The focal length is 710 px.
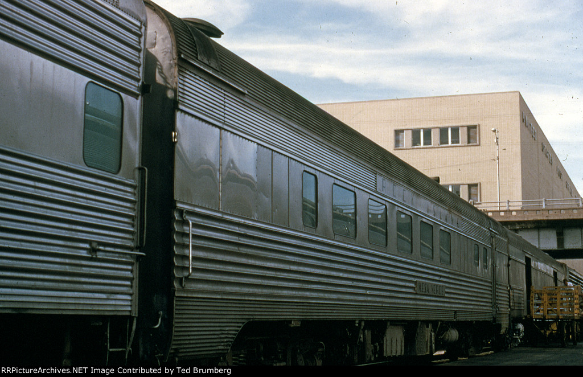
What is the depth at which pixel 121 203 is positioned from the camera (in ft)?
18.7

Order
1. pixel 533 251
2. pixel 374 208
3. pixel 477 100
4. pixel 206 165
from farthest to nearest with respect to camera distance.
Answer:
pixel 477 100
pixel 533 251
pixel 374 208
pixel 206 165

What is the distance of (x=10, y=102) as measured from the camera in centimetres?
475

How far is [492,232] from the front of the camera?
64.7 feet

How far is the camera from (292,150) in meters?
8.67

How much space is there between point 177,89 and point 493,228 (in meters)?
15.2

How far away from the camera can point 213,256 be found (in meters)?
6.72

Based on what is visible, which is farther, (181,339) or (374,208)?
(374,208)

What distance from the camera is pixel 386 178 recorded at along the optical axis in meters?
12.1

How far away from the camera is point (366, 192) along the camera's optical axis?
11.0 metres

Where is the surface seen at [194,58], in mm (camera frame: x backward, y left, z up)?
(-6730, 915, 1228)

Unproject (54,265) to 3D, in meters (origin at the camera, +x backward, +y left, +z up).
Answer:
(-4.96, 1.65, -0.54)

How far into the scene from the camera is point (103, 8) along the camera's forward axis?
5.70 metres

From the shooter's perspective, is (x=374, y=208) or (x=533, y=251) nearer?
(x=374, y=208)

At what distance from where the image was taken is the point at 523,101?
170 feet

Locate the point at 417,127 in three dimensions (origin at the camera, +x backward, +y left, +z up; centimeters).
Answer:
(-5141, -913, 439)

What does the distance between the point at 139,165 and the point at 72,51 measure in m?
1.15

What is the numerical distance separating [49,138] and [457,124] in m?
48.0

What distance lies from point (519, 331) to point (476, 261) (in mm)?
7653

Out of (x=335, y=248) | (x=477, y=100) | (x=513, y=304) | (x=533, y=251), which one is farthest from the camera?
(x=477, y=100)

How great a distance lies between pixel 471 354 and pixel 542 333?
29.2 feet

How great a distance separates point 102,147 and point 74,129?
0.35 m

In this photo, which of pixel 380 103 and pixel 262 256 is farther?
pixel 380 103
